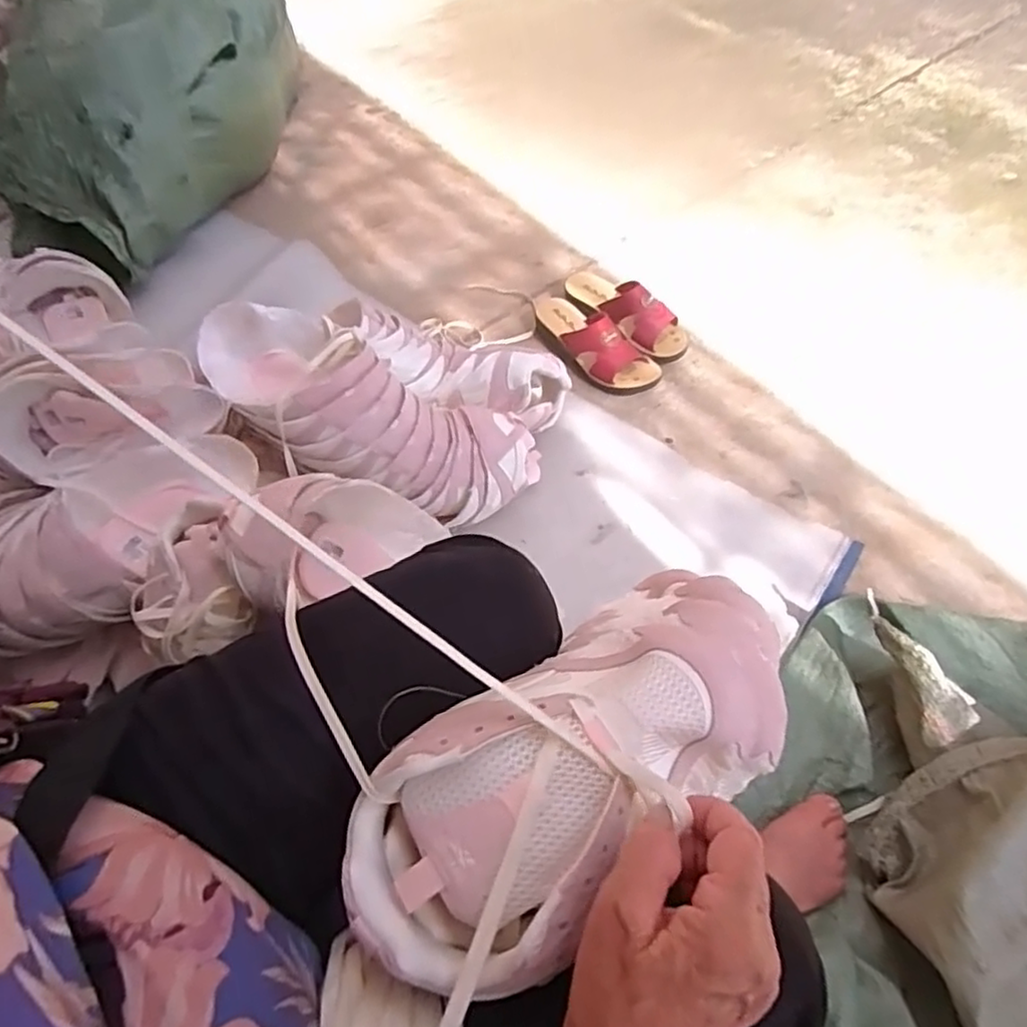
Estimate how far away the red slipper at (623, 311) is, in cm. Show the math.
Opposite edges: (571, 274), (685, 353)
Physical size parallel to the image plane ≈ 22.2 cm
Size in the image = √((685 - 571)² + (353 - 274)²) = 139 px
Focal length ≈ 670 px
Depth = focal length · physical size / size in the image = 670 · 22.2 / 139 = 107.0 cm
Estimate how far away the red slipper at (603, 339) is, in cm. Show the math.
Opposite edges: (540, 295), (642, 391)
Physical size parallel to the image plane ≈ 21.4 cm
Size in the image = √((642 - 540)² + (391 - 295)²) = 140 px
Depth = focal length · physical size / size in the image = 670 · 21.4 / 140 = 102.4 cm
